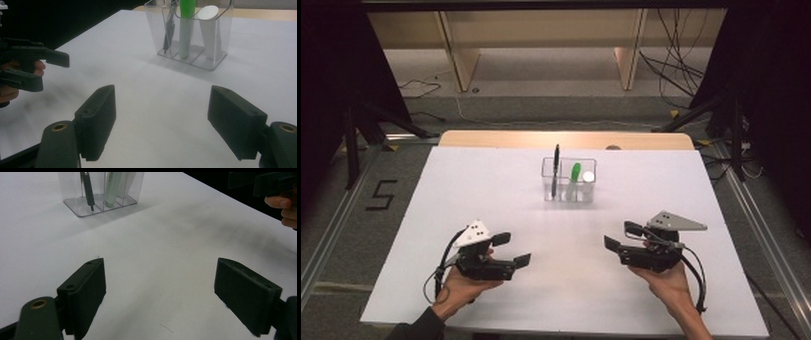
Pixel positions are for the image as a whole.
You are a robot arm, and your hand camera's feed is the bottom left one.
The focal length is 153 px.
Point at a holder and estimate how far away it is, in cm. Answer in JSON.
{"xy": [75, 193], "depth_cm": 20.6}
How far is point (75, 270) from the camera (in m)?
0.170
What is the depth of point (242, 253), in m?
0.273
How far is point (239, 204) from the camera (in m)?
0.452
